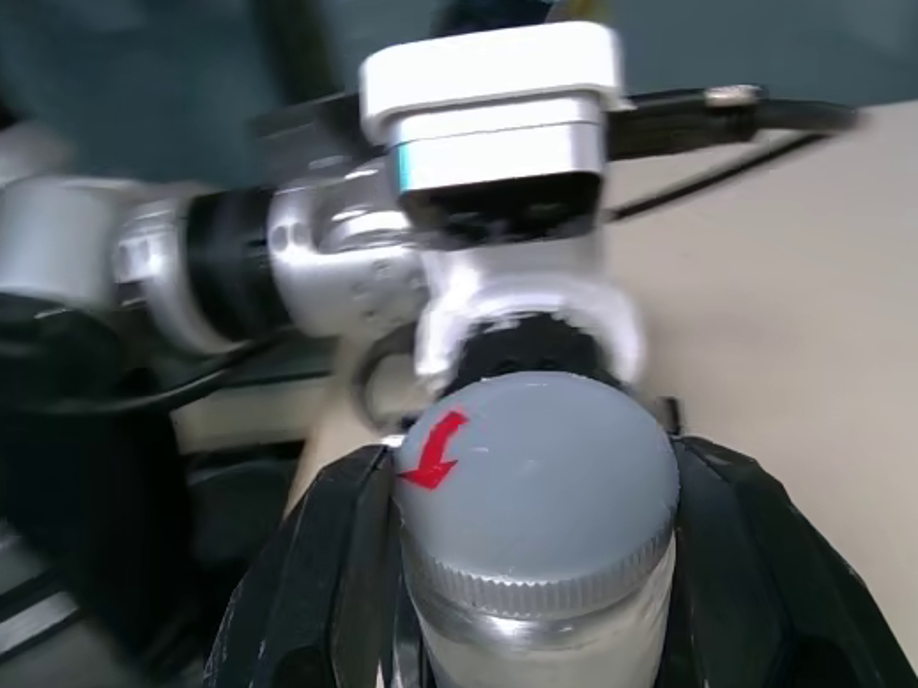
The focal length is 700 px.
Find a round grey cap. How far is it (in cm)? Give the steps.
Position in the image: (540, 478)
Endpoints: (397, 495), (676, 495)
Size in pixels = 676 − 397 = 279 px
Actual size ≈ 4.8 cm
Depth = focal length × actual size / size in pixels = 700 × 4.8 / 279 = 12.0 cm
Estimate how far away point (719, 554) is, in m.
0.101
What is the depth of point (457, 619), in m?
0.120
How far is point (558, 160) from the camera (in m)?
0.159
